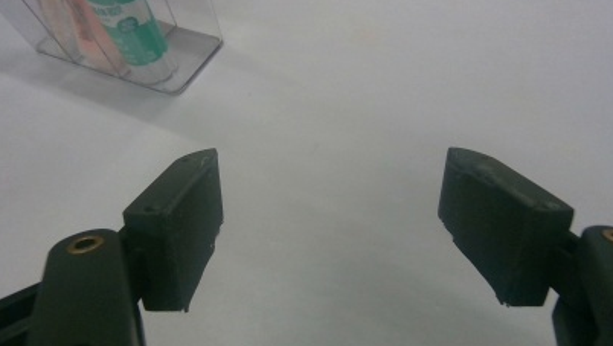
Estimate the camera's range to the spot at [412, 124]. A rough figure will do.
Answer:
18 centimetres from the camera.
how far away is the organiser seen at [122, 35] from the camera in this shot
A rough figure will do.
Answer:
About 17 centimetres from the camera.
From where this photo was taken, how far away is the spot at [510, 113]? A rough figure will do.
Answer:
19 centimetres or so.
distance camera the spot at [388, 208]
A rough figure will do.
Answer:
Its depth is about 16 centimetres.
